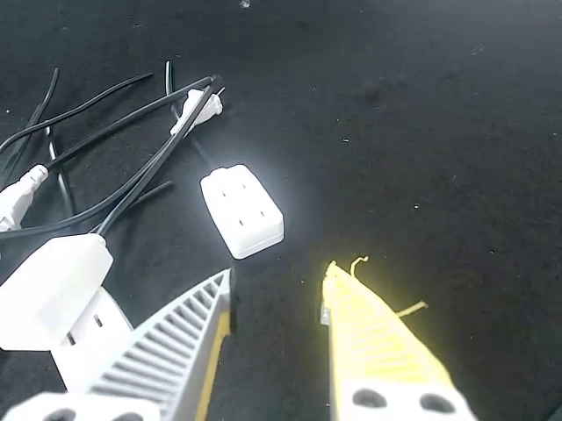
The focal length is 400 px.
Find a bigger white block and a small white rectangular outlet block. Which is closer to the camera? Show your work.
Bigger white block: pixel (53, 280), depth ≈ 16.1 cm
Small white rectangular outlet block: pixel (241, 213), depth ≈ 20.3 cm
Compare the depths: 16.1 < 20.3
Closer to the camera: bigger white block
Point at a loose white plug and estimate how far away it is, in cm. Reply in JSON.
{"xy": [211, 107], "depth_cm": 27.0}
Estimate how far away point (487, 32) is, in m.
0.352
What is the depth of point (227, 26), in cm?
35.1
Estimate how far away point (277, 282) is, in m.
0.204
